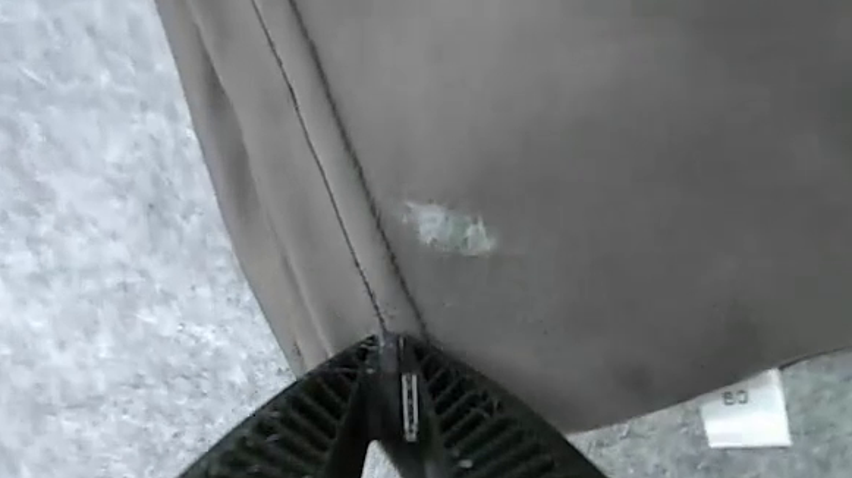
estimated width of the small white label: 1.8 cm.
